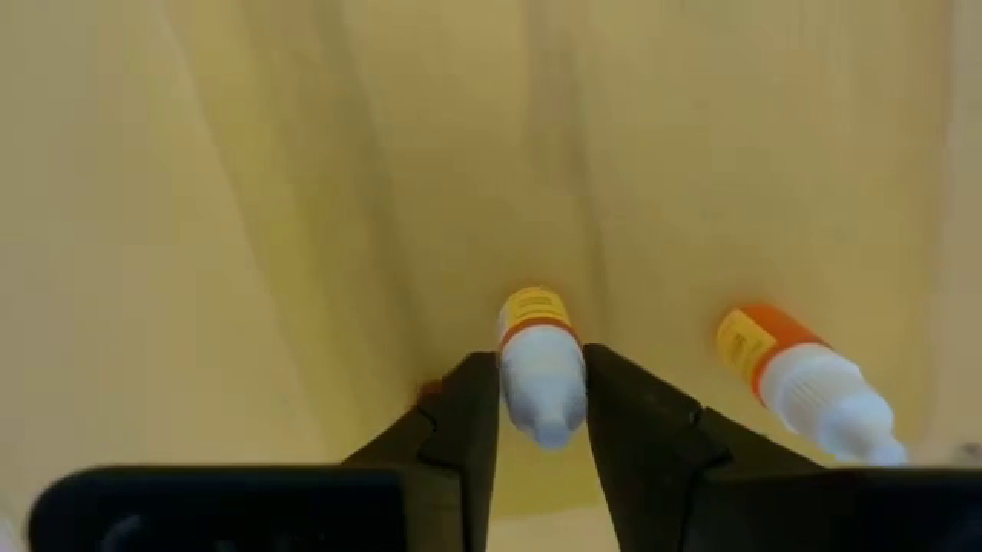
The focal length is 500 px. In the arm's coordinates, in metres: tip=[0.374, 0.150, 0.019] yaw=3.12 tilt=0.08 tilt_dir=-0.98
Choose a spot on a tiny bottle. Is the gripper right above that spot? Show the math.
Tiny bottle: pixel (540, 361)
Going straight down, the gripper lands at: (542, 362)
Offset right in the image ~ -0.001 m
Offset up in the image ~ 0.007 m
Image right, in the arm's axes = (cos(yaw), sin(yaw)) = (cos(3.12), sin(3.12)) = (-1.000, 0.022)
Image up, in the arm's axes = (-sin(yaw), cos(yaw)) = (-0.022, -1.000)
Move = offset right * image right + offset up * image up = -0.001 * (-1.000, 0.022) + 0.007 * (-0.022, -1.000) = (0.001, -0.007) m
Target = tip + move = (0.374, 0.150) + (0.001, -0.007) = (0.375, 0.143) m
Length of the move = sqrt(0.001**2 + (-0.007)**2) = 0.007 m
Lined up (within 0.02 m)? 0.007 < 0.02, so yes
